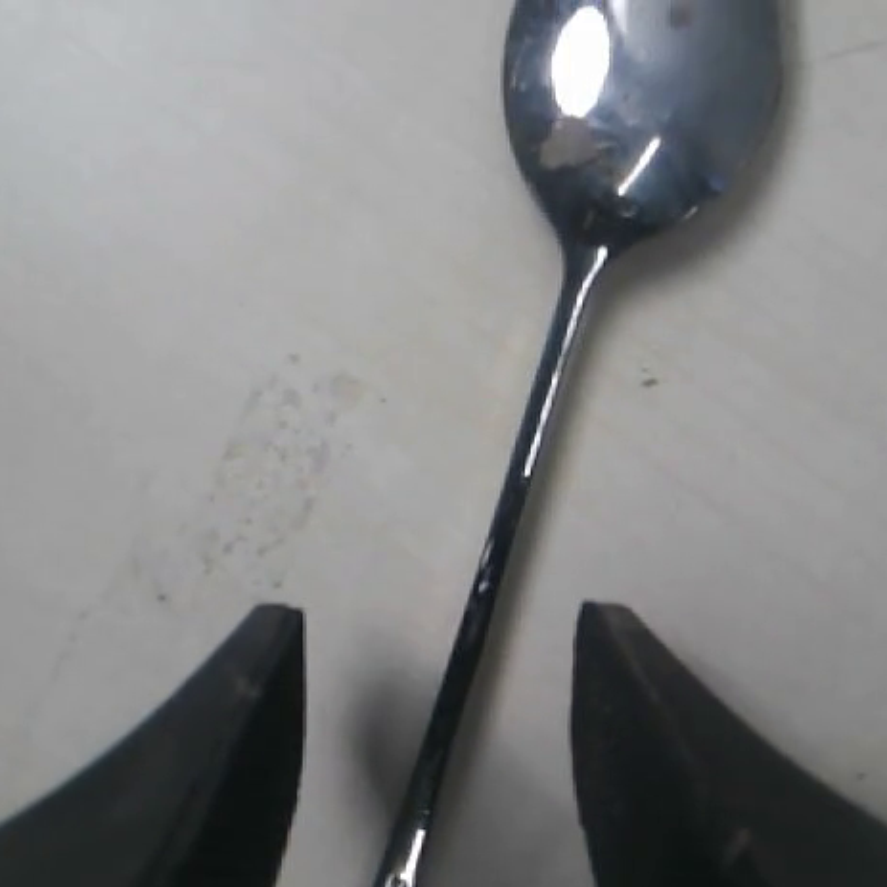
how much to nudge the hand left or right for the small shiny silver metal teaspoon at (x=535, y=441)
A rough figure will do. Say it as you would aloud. right: fourteen millimetres
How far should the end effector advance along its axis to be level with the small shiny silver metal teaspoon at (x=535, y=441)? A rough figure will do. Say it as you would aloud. twenty-seven millimetres
